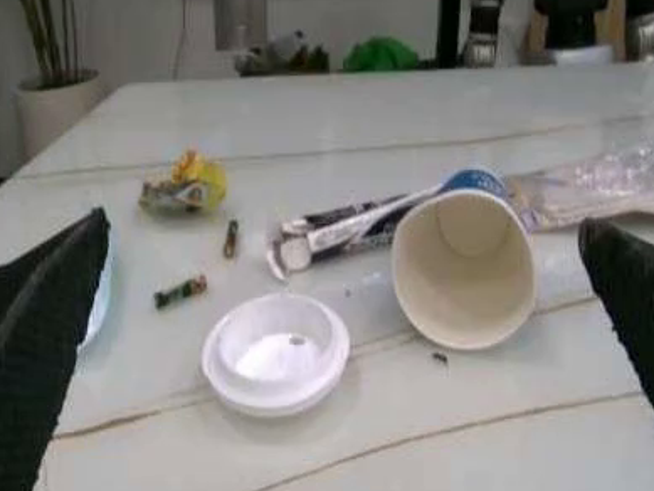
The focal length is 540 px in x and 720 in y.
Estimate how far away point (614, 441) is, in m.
0.29
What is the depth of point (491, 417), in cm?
31.5
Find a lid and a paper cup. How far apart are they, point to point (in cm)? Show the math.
Lid: at (276, 355), depth ~ 36.1 cm
Paper cup: at (463, 254), depth ~ 36.4 cm
Difference across the image ~ 13.5 cm
Depth difference = 36.4 - 36.1 = 0.3 cm
Distance = sqrt(difference across the image**2 + depth difference**2) = sqrt(13.5**2 + 0.3**2) = 13.5 cm
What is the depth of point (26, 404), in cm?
8.1
